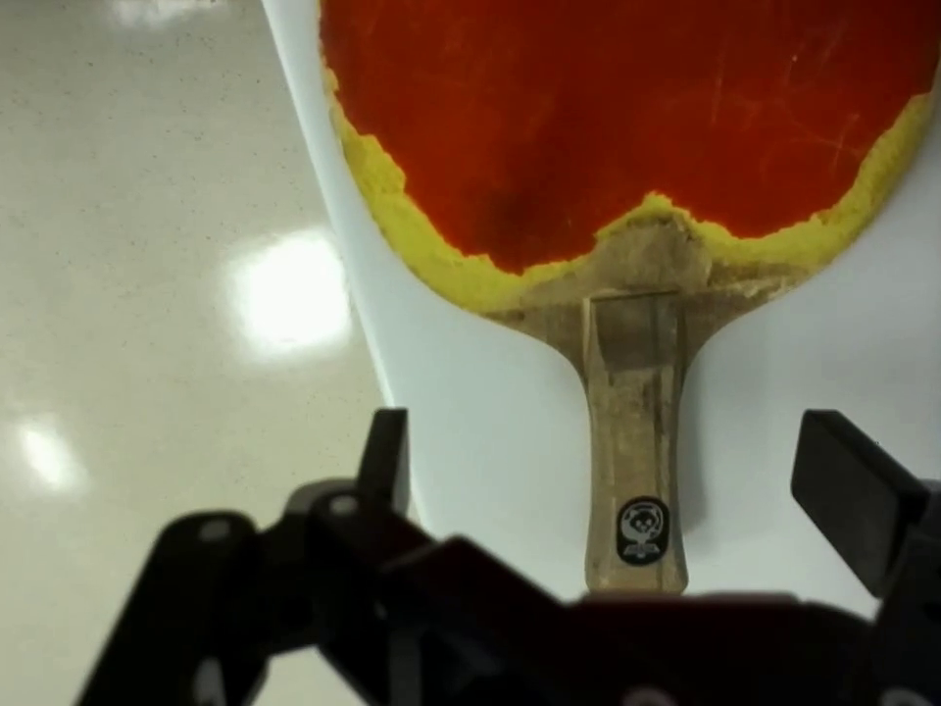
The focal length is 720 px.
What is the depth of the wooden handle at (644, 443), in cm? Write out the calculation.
Physical size ≈ 2.3 cm
Edges: (592, 444), (675, 443)
Size in pixels = sqrt((675 - 592)^2 + (444 - 443)^2) = 83 px
Distance from the camera = focal length * physical size / size in pixels = 720 * 2.3 / 83 = 20.0 cm
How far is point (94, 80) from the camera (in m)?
1.019
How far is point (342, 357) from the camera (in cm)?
120.8
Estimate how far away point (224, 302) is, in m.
1.164
